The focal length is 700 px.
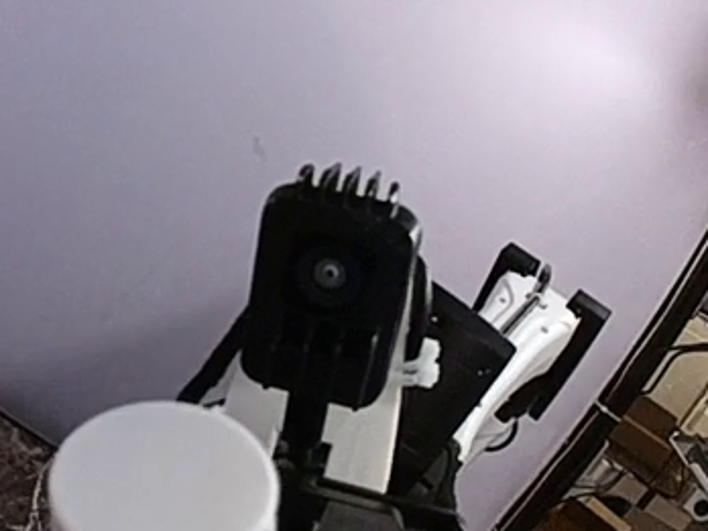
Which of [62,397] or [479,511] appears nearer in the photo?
[62,397]

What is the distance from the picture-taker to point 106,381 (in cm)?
75.3

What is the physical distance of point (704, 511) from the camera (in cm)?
89.9

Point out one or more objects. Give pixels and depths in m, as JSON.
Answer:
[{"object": "white cap", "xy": [159, 515], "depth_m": 0.060}]

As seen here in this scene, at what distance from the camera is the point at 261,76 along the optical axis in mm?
703

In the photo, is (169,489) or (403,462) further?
(403,462)

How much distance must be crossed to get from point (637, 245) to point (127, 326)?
0.589 m

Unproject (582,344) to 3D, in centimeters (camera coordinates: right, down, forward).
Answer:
(16.5, 5.7, 48.5)

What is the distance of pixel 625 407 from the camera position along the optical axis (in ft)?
2.620

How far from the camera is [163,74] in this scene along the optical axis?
27.33 inches

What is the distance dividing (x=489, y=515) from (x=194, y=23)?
67.5 centimetres

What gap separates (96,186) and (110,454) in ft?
2.298

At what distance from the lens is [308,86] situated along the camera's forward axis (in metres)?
0.709

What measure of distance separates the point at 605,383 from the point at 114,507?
0.825m

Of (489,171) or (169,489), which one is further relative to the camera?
(489,171)

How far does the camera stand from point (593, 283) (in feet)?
2.551

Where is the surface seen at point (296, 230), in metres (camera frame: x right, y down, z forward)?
(-0.013, -0.008, 0.155)

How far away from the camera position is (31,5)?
2.183 ft
